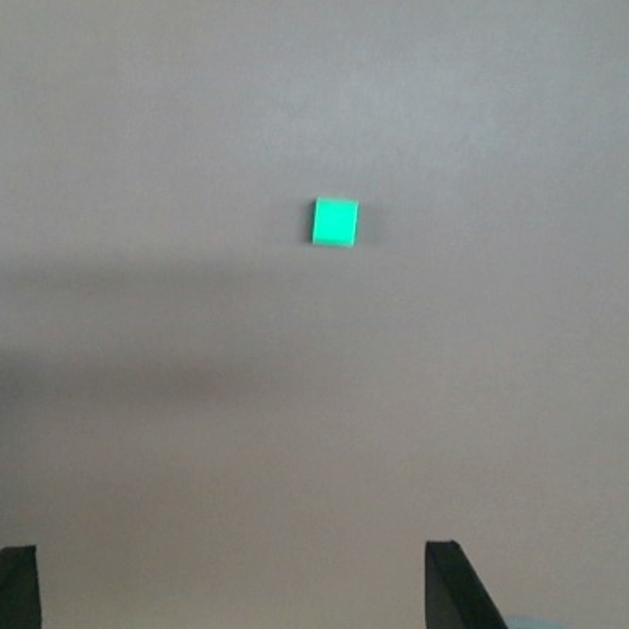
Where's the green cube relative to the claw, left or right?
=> right
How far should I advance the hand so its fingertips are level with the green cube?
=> 16 inches
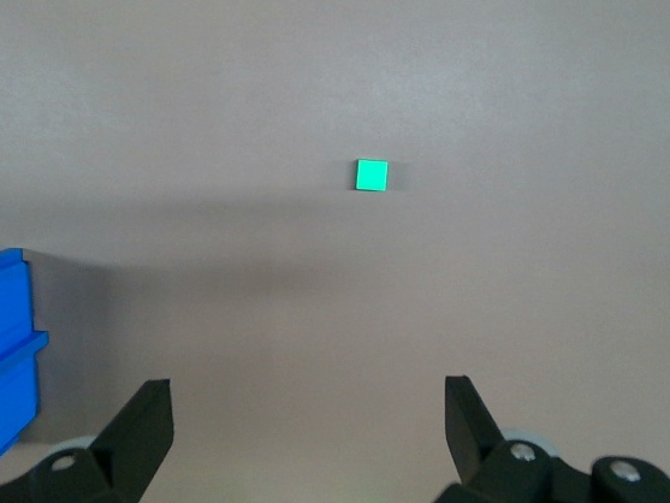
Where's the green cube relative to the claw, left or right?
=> right
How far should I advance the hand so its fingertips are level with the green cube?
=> 16 inches
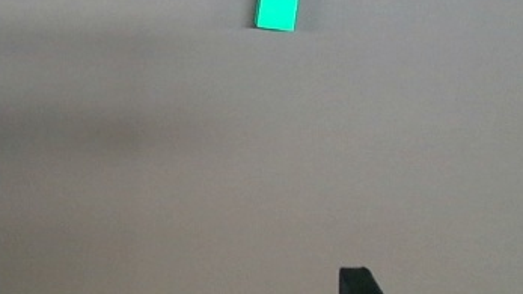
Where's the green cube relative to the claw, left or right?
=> right
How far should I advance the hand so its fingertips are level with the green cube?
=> 16 inches
